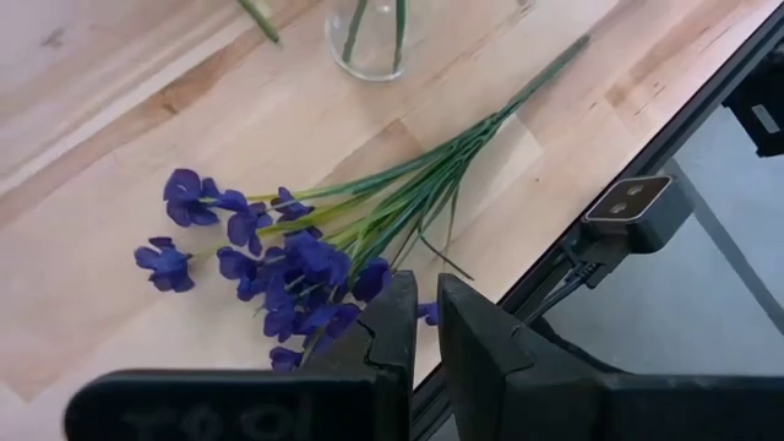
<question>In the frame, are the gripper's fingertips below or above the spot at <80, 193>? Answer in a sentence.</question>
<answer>The gripper's fingertips appear below the spot at <80, 193> in the frame.</answer>
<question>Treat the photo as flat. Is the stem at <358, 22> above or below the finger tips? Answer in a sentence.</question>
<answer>The stem at <358, 22> appears above the finger tips in the photo.</answer>
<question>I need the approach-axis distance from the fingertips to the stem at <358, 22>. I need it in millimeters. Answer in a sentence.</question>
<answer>Depth-wise, along the approach, the stem at <358, 22> lies in front of the fingers by 179 millimeters.</answer>
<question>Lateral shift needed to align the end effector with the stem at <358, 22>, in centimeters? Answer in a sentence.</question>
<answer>I need to move sideways to line up with the stem at <358, 22>, and the move is 3.4 centimeters to the left.</answer>
